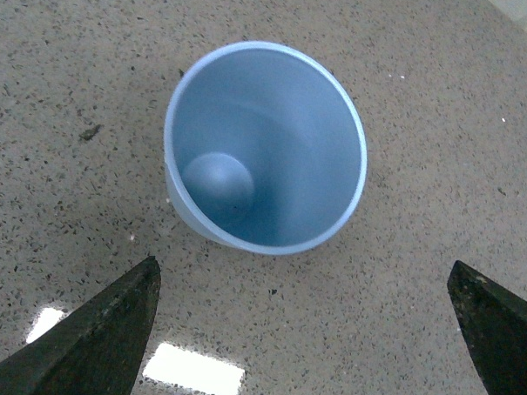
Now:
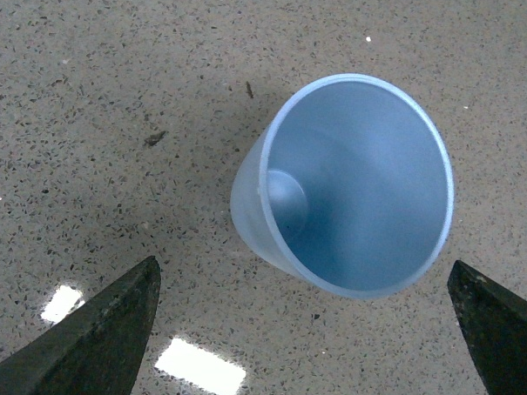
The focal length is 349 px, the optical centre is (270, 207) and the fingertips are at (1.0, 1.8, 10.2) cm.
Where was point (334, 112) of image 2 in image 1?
[245, 83]
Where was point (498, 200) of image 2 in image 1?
[443, 163]
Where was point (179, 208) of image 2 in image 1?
[122, 199]
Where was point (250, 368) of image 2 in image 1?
[212, 348]
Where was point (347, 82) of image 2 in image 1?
[247, 50]
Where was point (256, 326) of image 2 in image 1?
[214, 307]
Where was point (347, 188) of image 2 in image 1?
[281, 159]
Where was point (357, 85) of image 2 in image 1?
[259, 53]
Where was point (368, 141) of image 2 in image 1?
[288, 109]
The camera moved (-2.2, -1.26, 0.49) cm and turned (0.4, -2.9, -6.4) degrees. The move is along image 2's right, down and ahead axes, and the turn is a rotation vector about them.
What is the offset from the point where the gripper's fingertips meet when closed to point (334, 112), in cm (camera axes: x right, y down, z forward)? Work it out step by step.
Match in image 1: (245, 83)
Lens distortion: small
With the camera's turn undone = (245, 83) rotated by (-0.4, 2.9, 6.4) degrees = (276, 85)
Parallax in x = 276 - 334 = -58 px
Pixels from centre = 276 - 270 = 6 px
Depth = (focal length * move right - pixels from centre * move ahead) / parallax = (349 * (-2.2) - 6 * 0.49) / (-58) = (-767.8 - 2.94) / (-58) = -770.74 / (-58) = 13.3 cm
Right of the camera = (x - centre x) * depth / focal length = (334 - 270) * 13.3 / 349 = 2.4 cm
Down from the camera = (y - centre y) * depth / focal length = (112 - 207) * 13.3 / 349 = -3.6 cm
From the fingertips = (right, down, depth) - fingertips = (2.4, -3.6, 13.3) - (1.0, 1.8, 10.2) = (1.4, -5.4, 3.1) cm
Between the fingers? no
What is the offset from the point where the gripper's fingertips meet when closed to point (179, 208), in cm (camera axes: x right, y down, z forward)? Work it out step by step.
Match in image 1: (122, 199)
Lens distortion: small
With the camera's turn undone = (122, 199) rotated by (-0.4, 2.9, 6.4) degrees = (144, 186)
Parallax in x = 144 - 179 = -35 px
Pixels from centre = 144 - 270 = -126 px
Depth = (focal length * move right - pixels from centre * move ahead) / parallax = (349 * (-2.2) - (-126) * 0.49) / (-35) = (-767.8 - (-61.74)) / (-35) = -706.06 / (-35) = 20.2 cm
Right of the camera = (x - centre x) * depth / focal length = (179 - 270) * 20.2 / 349 = -5.3 cm
Down from the camera = (y - centre y) * depth / focal length = (208 - 207) * 20.2 / 349 = 0.1 cm
From the fingertips = (right, down, depth) - fingertips = (-5.3, 0.1, 20.2) - (1.0, 1.8, 10.2) = (-6.3, -1.7, 10.0) cm
Between the fingers? no
